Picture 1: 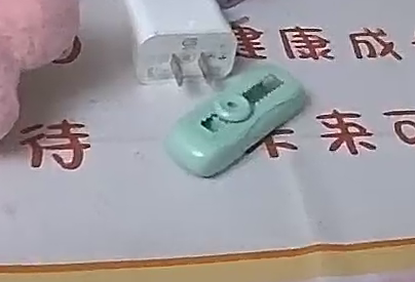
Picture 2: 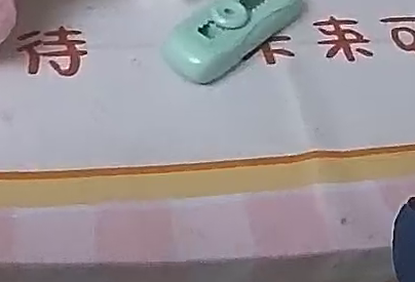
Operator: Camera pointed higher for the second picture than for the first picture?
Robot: no
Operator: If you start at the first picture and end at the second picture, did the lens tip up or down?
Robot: down
